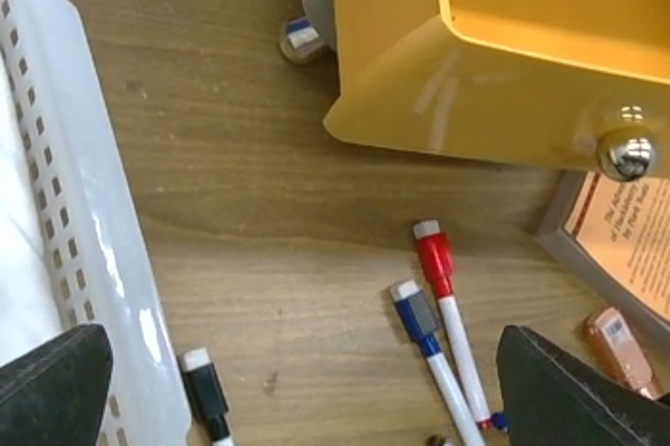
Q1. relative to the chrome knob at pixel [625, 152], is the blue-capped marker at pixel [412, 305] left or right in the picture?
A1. Left.

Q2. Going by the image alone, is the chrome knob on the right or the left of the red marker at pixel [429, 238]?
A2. Right.

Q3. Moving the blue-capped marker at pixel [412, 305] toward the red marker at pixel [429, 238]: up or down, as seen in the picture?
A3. Up.

